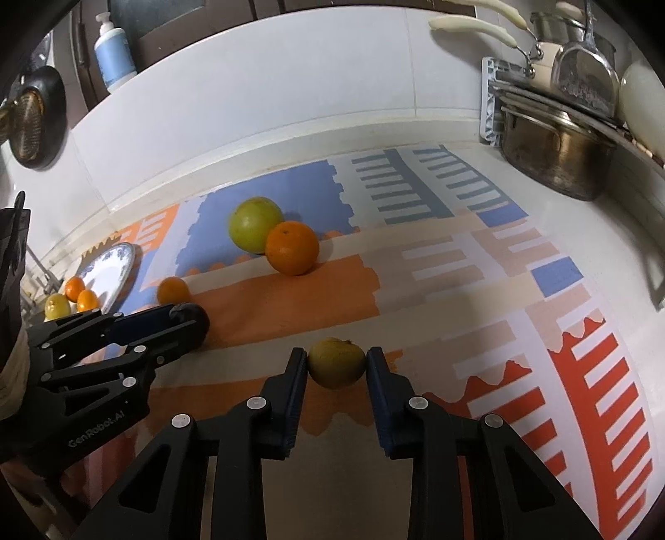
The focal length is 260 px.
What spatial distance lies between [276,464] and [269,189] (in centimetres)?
29.6

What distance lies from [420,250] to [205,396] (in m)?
0.187

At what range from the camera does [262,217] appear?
19.0 cm

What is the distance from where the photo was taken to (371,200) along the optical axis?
25.0 cm

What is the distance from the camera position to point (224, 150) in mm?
325

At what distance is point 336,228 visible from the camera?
225 millimetres

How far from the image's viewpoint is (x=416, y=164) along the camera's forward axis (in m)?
0.296

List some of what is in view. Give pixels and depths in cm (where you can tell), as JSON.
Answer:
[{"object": "soap bottle", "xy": [114, 52]}, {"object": "small yellow-green fruit", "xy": [336, 362], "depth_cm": 11.0}]

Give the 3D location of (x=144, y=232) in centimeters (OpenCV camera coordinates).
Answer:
(-29.6, -8.2, 30.7)

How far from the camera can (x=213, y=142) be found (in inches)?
12.35

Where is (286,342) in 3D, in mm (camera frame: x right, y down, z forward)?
(-31, 35, 156)

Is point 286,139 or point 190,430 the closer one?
point 190,430

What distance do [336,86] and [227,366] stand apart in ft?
1.221

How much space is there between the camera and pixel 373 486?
0.308 ft

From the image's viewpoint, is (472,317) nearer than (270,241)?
Yes

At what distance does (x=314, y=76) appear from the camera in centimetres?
27.0

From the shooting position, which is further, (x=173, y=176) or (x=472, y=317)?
(x=173, y=176)

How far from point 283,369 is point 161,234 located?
0.926 ft
